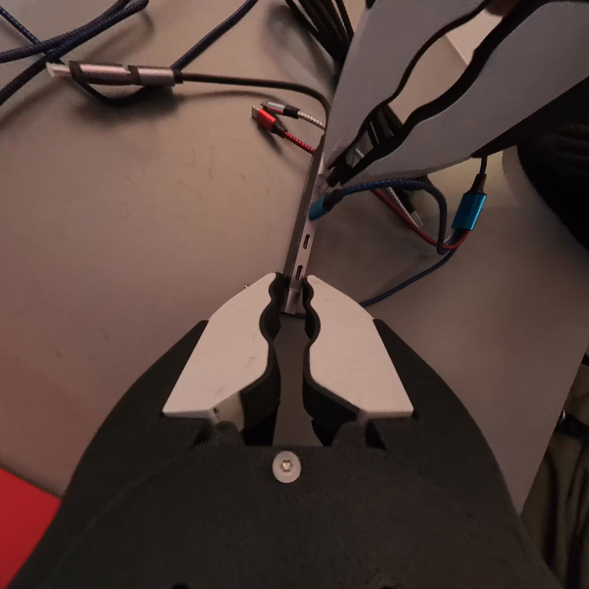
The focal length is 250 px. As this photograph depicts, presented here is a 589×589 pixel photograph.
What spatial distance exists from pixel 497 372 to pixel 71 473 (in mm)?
296

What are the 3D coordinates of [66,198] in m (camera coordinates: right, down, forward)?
(-0.127, -0.053, 0.138)

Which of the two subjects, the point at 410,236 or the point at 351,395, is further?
the point at 410,236

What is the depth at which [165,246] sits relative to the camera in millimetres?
149

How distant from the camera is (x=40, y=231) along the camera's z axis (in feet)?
0.437

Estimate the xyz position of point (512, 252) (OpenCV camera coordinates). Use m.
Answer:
(0.199, -0.038, 0.225)

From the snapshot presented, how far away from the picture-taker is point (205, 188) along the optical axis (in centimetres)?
15.9

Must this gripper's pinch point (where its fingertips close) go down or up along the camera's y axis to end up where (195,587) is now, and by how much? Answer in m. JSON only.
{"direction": "down", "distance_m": 0.053}

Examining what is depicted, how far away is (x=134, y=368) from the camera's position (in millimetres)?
138

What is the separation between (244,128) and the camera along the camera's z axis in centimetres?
17.0

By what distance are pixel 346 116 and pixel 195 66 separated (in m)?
0.132

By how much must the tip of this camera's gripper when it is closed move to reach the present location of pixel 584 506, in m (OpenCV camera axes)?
(0.262, 0.200, 0.079)

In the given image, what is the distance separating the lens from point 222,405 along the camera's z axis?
65 millimetres

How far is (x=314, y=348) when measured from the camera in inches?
3.25

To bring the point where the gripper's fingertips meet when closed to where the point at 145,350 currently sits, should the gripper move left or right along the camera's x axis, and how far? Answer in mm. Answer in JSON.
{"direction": "left", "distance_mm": 84}

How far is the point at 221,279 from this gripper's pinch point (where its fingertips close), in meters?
0.047

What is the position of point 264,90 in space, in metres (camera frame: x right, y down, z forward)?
(-0.021, -0.146, 0.176)

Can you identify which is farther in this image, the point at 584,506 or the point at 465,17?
the point at 584,506

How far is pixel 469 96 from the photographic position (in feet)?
0.286

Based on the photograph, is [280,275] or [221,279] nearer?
[280,275]

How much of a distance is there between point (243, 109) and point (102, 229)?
121mm

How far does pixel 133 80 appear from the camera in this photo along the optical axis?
0.140m

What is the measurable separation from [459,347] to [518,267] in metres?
0.101

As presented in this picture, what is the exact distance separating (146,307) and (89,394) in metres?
0.053

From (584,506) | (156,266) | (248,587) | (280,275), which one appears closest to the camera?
(248,587)

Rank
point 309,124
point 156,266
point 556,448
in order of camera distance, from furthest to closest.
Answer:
1. point 556,448
2. point 309,124
3. point 156,266

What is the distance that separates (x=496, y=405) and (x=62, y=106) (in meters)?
0.364
